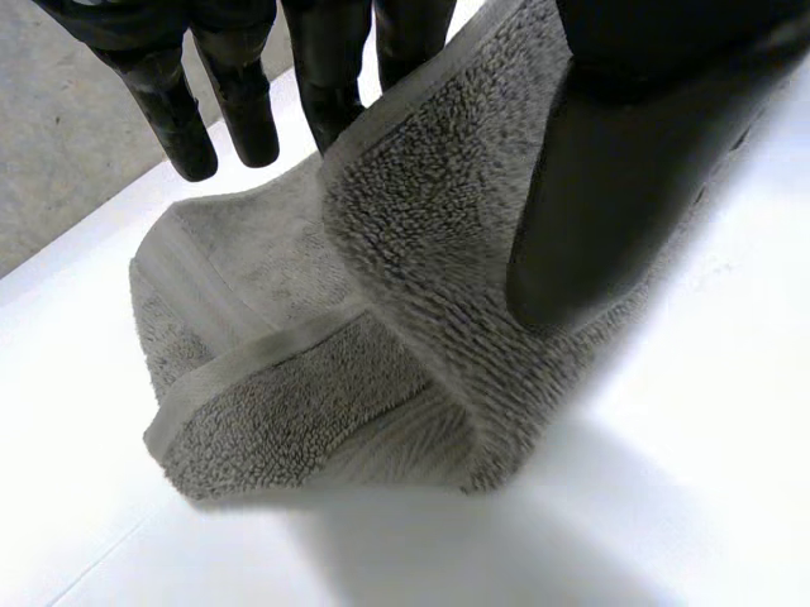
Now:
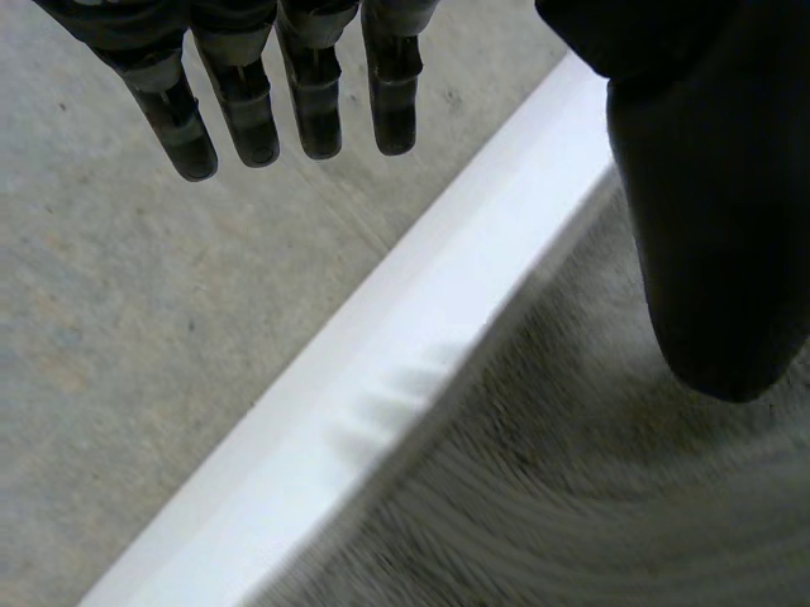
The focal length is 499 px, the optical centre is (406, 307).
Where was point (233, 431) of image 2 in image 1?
[89, 216]
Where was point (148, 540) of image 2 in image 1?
[9, 282]
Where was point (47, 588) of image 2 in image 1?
out of view
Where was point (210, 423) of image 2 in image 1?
[69, 204]
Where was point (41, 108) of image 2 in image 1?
out of view
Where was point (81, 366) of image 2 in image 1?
out of view
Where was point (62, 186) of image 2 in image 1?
out of view
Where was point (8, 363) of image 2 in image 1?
out of view
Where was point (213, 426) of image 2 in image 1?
[71, 208]
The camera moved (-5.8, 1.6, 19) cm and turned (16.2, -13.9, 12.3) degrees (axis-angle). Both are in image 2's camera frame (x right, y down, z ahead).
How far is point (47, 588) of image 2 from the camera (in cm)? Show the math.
Same point in image 1: out of view, so can't triangulate
Depth by eye ≈ 43.5 cm
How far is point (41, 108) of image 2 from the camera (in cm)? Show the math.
Same point in image 1: out of view, so can't triangulate
Depth by eye ≈ 44.1 cm
